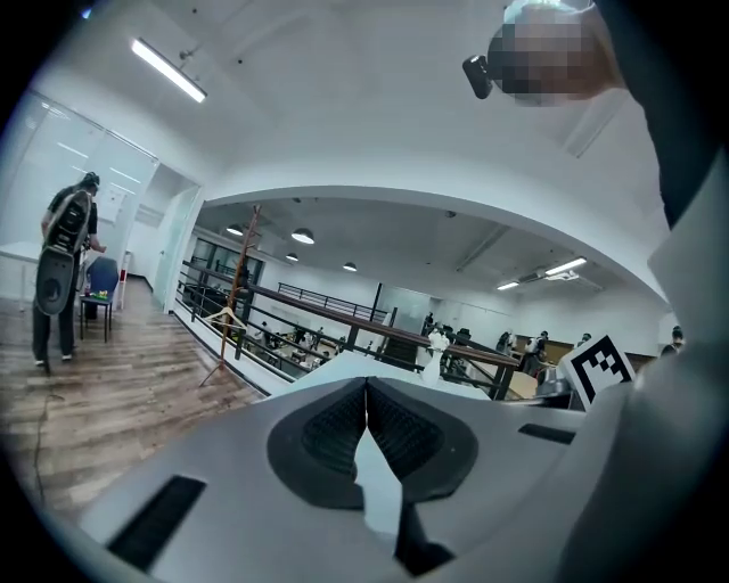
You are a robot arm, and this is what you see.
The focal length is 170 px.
Straight-line distance, the surface at 353,154 to the surface at 420,196: 0.89 m.
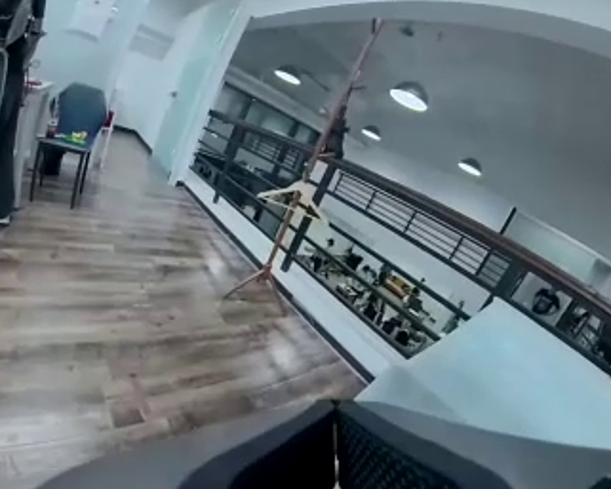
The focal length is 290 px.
Straight-line distance, the surface at 305,375 to the surface at 522,333: 0.95 m.
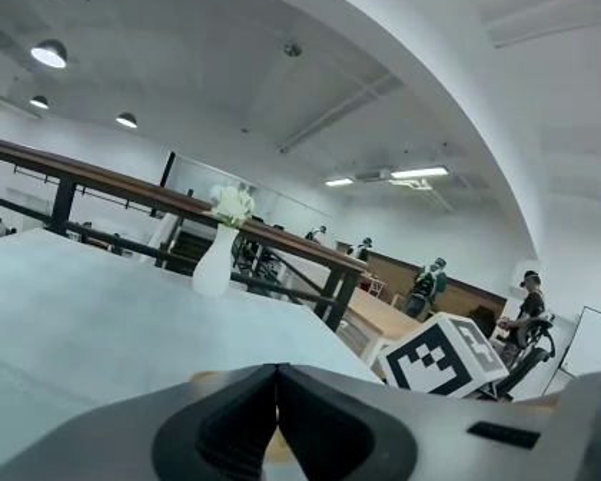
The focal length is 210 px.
Straight-line distance, the surface at 153,75 to the surface at 458,212: 7.21 m.
